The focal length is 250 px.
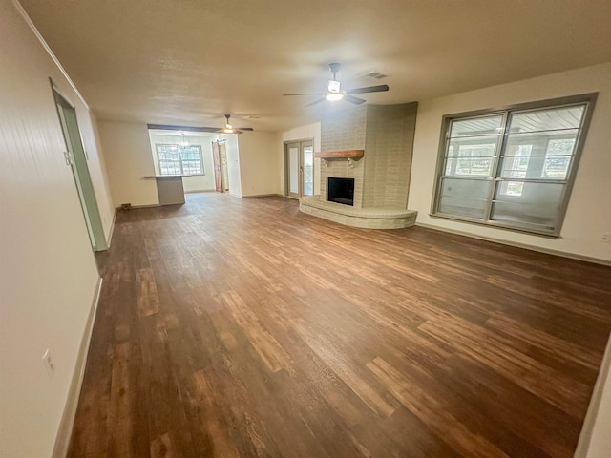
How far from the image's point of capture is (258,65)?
10.1 ft

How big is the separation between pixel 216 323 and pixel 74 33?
3.00 m

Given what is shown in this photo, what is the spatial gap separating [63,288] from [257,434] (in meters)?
1.60

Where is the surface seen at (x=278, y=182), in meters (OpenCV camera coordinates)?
(-1.11, -1.90, 10.07)

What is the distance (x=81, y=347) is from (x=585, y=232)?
5.92 metres

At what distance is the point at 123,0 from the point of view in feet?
6.02

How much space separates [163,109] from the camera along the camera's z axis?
5.43 meters

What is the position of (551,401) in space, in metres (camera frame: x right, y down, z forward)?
(1.50, 1.05, 1.50)

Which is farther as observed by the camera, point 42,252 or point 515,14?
point 515,14

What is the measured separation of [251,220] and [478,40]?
4947 millimetres

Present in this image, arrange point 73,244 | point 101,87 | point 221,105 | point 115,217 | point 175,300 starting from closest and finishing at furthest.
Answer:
1. point 73,244
2. point 175,300
3. point 101,87
4. point 221,105
5. point 115,217

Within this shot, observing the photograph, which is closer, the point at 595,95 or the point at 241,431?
the point at 241,431

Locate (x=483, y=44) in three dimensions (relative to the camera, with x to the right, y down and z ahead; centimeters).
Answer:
(186, -193, 257)

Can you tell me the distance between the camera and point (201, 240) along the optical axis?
4.44 m

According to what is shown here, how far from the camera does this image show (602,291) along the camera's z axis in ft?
9.03

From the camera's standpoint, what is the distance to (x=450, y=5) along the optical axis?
6.34ft

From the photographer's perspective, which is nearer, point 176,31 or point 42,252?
point 42,252

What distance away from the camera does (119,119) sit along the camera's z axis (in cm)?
659

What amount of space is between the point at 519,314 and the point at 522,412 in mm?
1230

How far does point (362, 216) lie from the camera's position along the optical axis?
5234mm

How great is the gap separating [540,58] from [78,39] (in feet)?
16.6

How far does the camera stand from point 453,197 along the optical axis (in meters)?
5.04

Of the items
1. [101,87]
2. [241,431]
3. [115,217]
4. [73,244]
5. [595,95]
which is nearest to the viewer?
[241,431]
